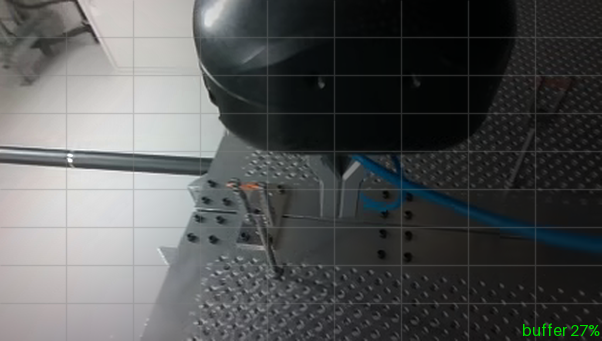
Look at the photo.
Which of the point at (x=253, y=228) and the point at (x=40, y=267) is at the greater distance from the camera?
The point at (x=40, y=267).
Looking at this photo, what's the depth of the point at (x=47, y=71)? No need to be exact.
About 2.1 metres.
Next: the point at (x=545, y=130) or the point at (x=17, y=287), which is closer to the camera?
The point at (x=545, y=130).
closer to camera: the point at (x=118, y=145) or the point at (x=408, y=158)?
The point at (x=408, y=158).
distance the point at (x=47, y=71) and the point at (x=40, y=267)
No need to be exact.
About 1.1 metres.
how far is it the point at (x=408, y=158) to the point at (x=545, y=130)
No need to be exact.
About 0.2 metres.
